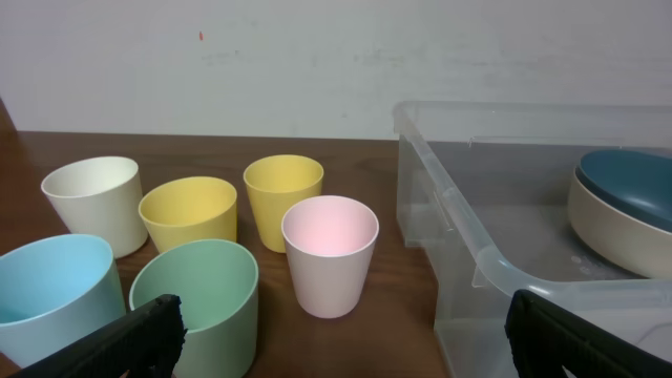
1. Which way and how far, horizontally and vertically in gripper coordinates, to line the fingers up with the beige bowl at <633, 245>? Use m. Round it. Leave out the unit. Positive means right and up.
+0.27, -0.11
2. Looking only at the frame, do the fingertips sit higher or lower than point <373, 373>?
higher
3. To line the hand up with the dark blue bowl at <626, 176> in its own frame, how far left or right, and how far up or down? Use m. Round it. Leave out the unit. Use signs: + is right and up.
+0.32, -0.08
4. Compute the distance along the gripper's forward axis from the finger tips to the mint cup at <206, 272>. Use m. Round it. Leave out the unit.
0.13
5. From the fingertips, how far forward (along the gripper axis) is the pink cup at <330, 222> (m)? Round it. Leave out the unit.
0.19
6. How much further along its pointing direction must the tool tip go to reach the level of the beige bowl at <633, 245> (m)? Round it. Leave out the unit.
0.18
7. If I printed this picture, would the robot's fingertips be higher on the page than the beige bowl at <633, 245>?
no
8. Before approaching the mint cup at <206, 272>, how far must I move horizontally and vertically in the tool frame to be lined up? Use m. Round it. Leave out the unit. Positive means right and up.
-0.10, -0.09
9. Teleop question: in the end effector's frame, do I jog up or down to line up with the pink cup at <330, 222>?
down
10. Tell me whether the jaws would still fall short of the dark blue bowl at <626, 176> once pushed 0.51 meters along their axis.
no
